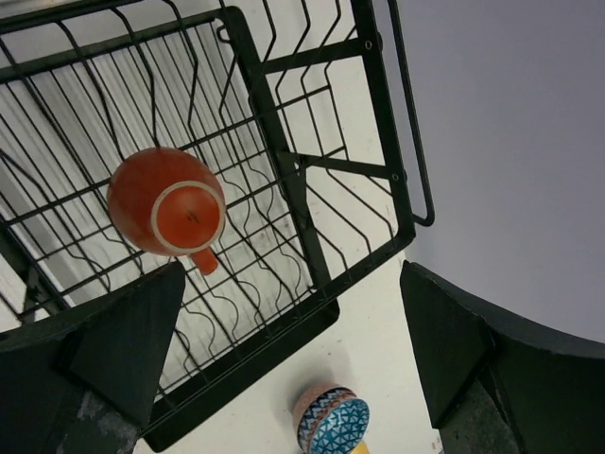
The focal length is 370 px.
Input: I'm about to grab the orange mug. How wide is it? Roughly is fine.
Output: Around 0.07 m, I'd say.
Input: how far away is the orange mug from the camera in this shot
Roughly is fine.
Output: Maybe 0.18 m.
